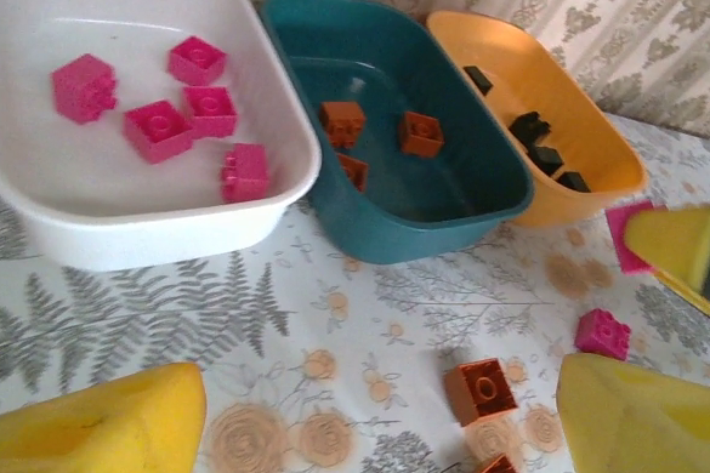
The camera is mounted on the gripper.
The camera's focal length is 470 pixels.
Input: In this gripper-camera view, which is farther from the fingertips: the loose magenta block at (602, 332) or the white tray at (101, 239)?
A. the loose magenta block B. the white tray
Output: A.
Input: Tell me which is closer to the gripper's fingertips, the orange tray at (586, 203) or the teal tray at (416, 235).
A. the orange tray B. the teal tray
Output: B.
